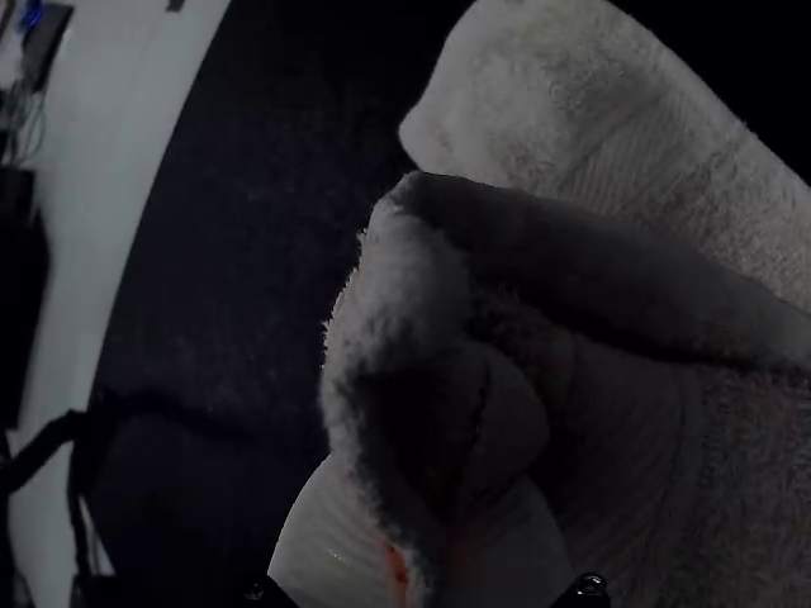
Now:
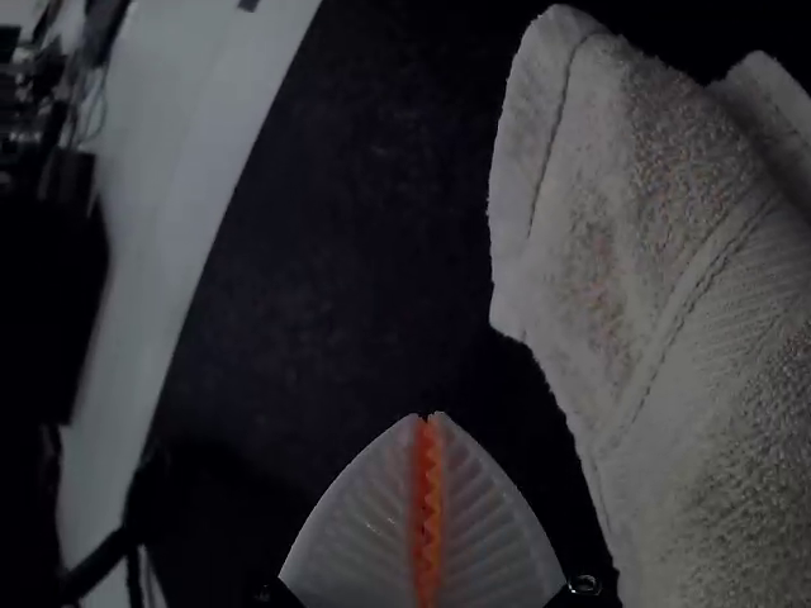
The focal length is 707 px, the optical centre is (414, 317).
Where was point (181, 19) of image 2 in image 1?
[114, 33]
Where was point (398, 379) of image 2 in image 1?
[300, 276]
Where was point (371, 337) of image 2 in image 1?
[277, 248]
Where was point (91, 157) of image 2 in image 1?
[31, 174]
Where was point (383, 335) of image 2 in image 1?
[287, 243]
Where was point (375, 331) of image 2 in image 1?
[280, 241]
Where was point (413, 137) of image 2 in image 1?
[311, 79]
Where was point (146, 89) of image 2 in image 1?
[82, 101]
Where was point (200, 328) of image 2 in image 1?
[132, 288]
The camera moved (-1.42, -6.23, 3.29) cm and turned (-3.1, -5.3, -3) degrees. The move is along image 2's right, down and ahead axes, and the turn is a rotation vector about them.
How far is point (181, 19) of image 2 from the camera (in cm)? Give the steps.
Match in image 1: (114, 33)
Lens distortion: too large to triangulate
Depth by eye ≈ 67.7 cm
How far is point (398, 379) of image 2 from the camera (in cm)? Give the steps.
Match in image 1: (300, 276)
Lens distortion: small
Corrected for the turn = (300, 276) rotated by (3.1, 5.3, 3) degrees = (369, 234)
Shift in y = 234 - 379 = -145 px
Pixels from centre = 234 - 317 = -83 px
Depth = (focal length * move down - pixels from centre * move ahead) / shift = (707 * (-6.23) - (-83) * 3.29) / (-145) = (-4404.61 - (-273.07)) / (-145) = -4131.54 / (-145) = 28.5 cm
